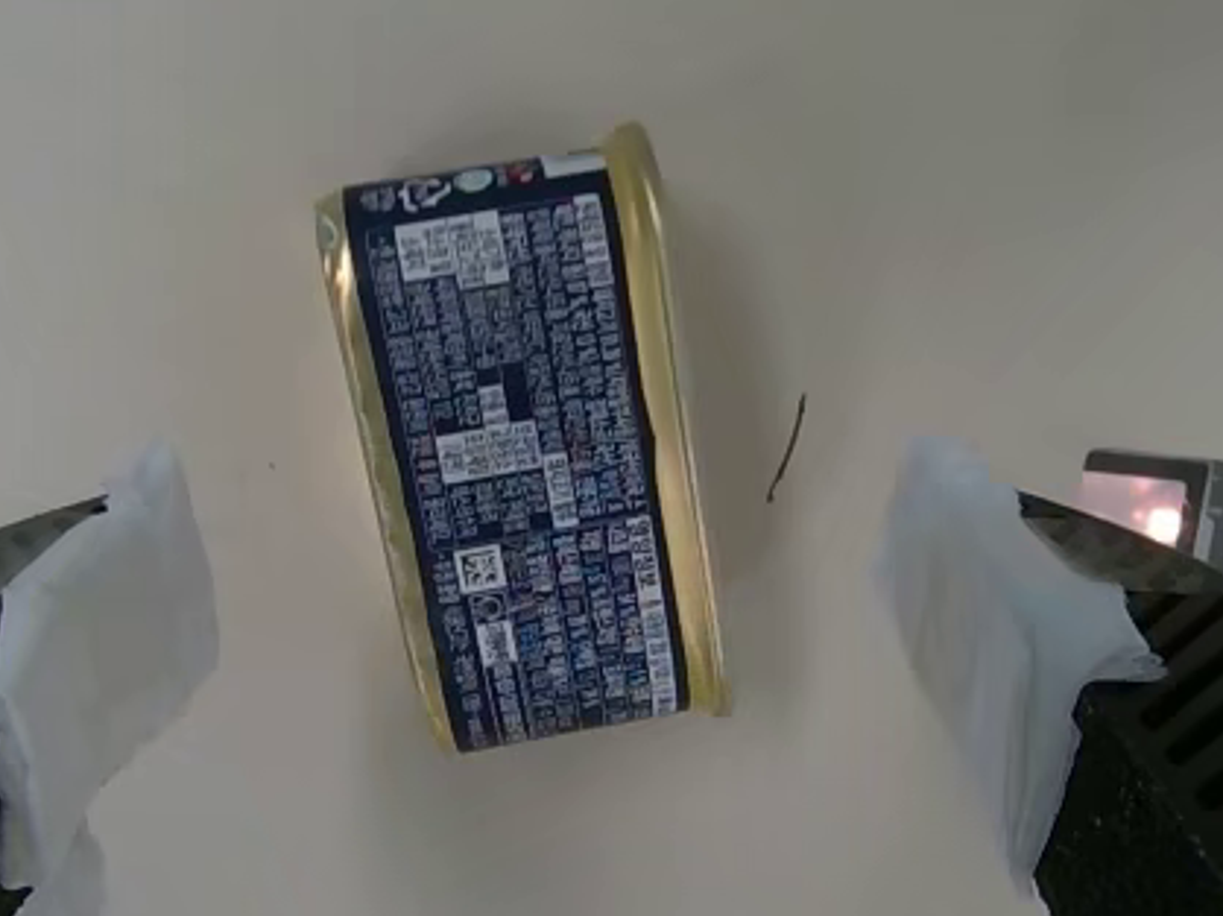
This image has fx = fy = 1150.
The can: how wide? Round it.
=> Approximately 5 centimetres
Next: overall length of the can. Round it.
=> Approximately 9 centimetres
